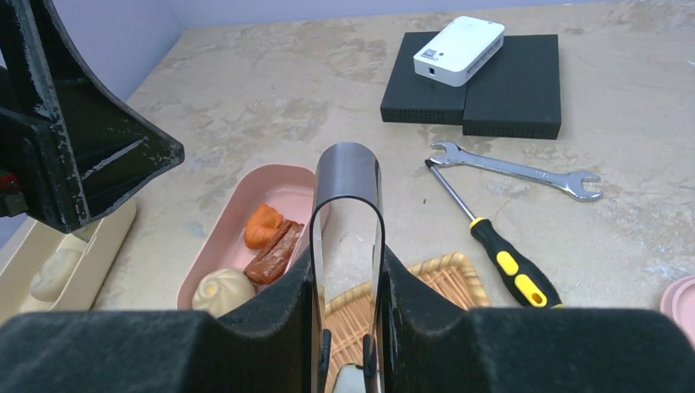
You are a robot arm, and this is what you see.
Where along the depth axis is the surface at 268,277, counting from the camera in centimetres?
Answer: 35 cm
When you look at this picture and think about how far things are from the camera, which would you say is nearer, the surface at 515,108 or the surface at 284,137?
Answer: the surface at 515,108
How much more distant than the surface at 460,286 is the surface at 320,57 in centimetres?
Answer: 29 cm
